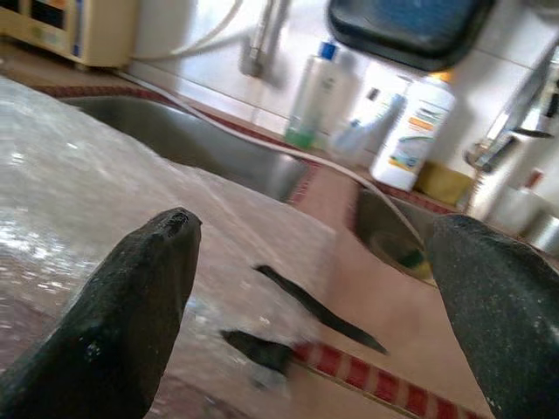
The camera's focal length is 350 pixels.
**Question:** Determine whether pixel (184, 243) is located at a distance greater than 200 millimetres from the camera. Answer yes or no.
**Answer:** No.

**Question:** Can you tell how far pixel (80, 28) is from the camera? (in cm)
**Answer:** 63.2 centimetres.

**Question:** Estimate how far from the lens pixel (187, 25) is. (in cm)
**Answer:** 75.1 centimetres.

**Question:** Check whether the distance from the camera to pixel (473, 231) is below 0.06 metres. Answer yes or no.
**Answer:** No.

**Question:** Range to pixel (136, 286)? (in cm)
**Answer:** 6.4 centimetres.

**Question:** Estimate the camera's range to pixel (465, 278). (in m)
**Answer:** 0.083 metres.

